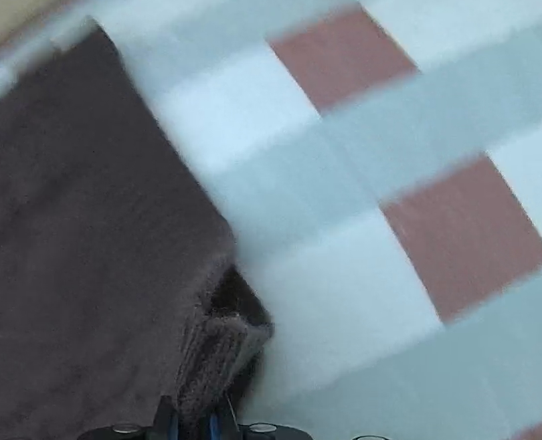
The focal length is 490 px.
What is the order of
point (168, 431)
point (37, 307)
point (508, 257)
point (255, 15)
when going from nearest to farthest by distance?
point (168, 431), point (508, 257), point (37, 307), point (255, 15)

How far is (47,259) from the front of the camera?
0.247 meters

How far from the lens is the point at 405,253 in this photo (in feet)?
0.692

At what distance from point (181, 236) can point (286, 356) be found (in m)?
0.074

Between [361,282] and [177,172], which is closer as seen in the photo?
[361,282]

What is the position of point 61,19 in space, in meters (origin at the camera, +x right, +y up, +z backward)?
(-0.152, 0.160, -0.337)

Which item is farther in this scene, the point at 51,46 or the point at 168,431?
the point at 51,46

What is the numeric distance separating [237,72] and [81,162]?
0.101 meters

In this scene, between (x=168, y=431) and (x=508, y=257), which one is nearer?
(x=168, y=431)

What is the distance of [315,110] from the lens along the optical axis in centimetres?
24.7

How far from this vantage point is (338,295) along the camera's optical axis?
0.692 ft

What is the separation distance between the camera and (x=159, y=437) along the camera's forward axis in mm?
94

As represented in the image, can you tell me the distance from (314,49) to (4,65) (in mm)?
241

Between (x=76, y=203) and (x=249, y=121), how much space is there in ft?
0.335

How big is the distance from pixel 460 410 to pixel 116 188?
19.7cm

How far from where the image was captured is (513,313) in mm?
190

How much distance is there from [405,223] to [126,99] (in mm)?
171

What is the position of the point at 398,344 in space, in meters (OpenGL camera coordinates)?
(0.054, -0.049, -0.197)

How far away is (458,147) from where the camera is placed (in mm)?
223

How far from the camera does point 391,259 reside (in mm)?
211

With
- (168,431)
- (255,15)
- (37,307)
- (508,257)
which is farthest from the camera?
(255,15)

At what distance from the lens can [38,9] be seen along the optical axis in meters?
0.356

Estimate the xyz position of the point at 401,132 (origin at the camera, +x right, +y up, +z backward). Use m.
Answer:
(0.063, 0.043, -0.232)
